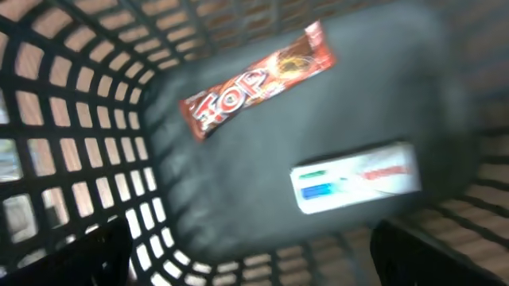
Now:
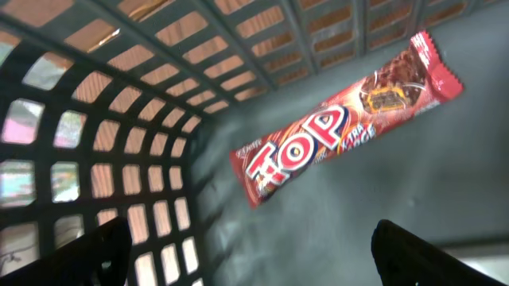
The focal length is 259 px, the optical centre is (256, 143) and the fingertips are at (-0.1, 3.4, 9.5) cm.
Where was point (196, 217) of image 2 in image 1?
[152, 152]
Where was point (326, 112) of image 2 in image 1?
[252, 73]
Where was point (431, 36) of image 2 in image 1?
[322, 26]
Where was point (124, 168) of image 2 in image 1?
[99, 107]
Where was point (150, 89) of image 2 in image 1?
[123, 46]
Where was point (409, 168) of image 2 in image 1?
[302, 111]
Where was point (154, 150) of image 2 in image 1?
[117, 96]
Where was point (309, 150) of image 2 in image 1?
[240, 99]
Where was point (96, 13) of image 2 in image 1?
out of view
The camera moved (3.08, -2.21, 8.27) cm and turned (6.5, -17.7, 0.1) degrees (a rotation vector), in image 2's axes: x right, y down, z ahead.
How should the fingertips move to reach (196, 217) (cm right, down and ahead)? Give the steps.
Match in image 1: (152, 152)
Lens distortion: small
With the camera's turn undone = (152, 152) rotated by (-6.5, 17.7, -0.1) degrees = (237, 180)
Shift in x = 237 - 196 = 41 px
Pixels from centre = 237 - 256 = -19 px
Depth = (focal length * move right - pixels from centre * move ahead) / shift = (259 * 3.08 - (-19) * 8.27) / 41 = (797.72 - (-157.13)) / 41 = 954.85 / 41 = 23.3 cm
Right of the camera = (x - centre x) * depth / focal length = (196 - 256) * 23.3 / 259 = -5.4 cm
Down from the camera = (y - centre y) * depth / focal length = (217 - 143) * 23.3 / 259 = 6.7 cm
From the fingertips = (right, down, depth) - fingertips = (-5.4, 6.7, 23.3) - (-0.1, 3.4, 9.5) = (-5.3, 3.3, 13.8) cm
Between the fingers? no
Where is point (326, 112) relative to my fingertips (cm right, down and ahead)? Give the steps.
Match in image 1: (252, 73)
Lens distortion: small, but the parallax is too slight for a reliable depth
Depth ≈ 20.3 cm
Right of the camera = (x - centre x) * depth / focal length = (326 - 256) * 20.3 / 259 = 5.5 cm
Down from the camera = (y - centre y) * depth / focal length = (112 - 143) * 20.3 / 259 = -2.4 cm
From the fingertips = (right, down, depth) - fingertips = (5.5, -2.4, 20.3) - (-0.1, 3.4, 9.5) = (5.6, -5.8, 10.8) cm
Between the fingers? no
